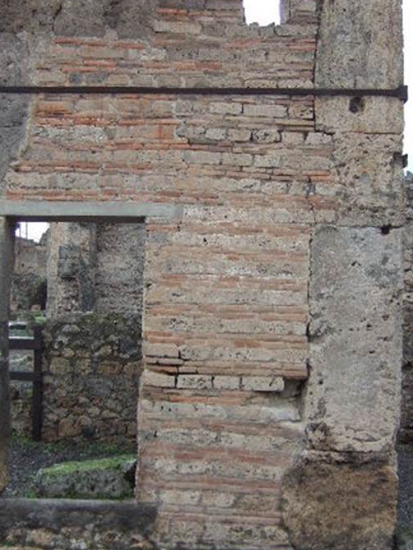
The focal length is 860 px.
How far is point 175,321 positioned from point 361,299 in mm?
1250

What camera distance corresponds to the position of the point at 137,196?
19.1ft

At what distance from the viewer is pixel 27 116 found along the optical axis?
5.85 metres

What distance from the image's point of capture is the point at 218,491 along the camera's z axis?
5.77 meters

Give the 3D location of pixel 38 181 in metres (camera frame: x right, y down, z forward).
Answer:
(-1.15, -0.64, 5.82)

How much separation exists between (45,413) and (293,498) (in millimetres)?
5146

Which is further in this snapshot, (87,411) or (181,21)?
(87,411)

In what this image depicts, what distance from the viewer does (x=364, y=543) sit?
5758mm

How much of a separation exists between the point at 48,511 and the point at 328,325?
224 cm

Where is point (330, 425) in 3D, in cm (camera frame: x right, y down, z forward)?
(82, 99, 581)

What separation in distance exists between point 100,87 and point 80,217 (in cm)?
91

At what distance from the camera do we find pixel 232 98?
5876 millimetres

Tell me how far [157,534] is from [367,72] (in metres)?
3.41

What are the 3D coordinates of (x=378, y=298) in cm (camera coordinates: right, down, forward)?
(115, 15, 583)

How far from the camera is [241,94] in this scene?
19.3 feet

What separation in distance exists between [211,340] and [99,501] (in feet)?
4.33

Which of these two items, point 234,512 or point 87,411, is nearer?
point 234,512

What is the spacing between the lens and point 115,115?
585 cm

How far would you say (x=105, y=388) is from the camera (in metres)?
10.2

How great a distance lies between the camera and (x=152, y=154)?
584cm
